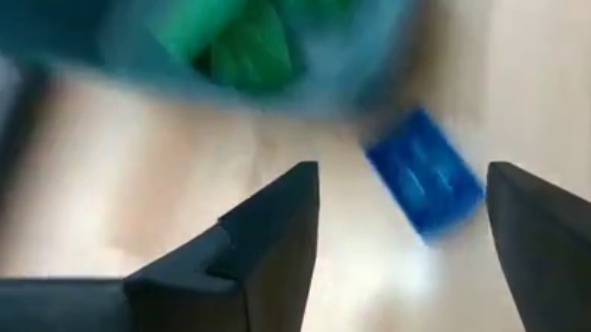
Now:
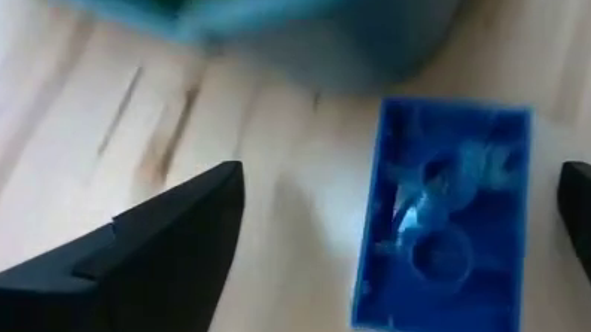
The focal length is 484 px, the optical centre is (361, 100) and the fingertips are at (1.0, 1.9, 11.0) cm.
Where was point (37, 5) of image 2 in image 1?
[155, 106]
